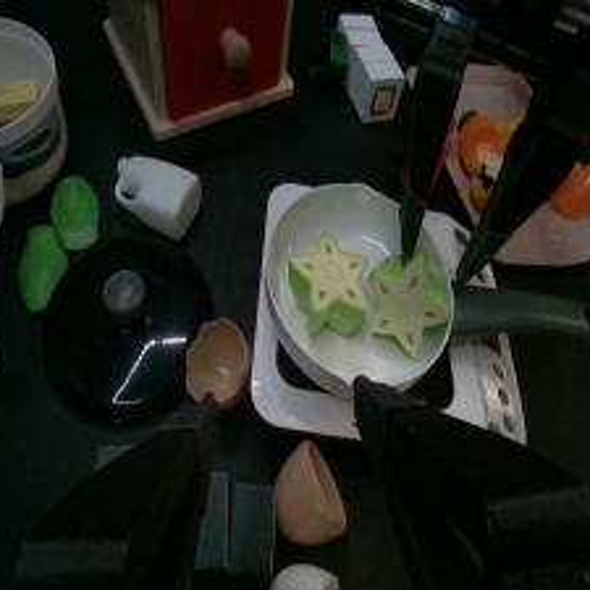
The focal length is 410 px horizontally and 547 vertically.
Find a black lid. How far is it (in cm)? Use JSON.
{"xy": [121, 329], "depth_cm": 26.7}
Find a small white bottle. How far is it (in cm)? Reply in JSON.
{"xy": [158, 190], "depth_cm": 30.2}
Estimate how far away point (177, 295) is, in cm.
28.6
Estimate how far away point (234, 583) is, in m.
0.213
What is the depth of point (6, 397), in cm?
25.5
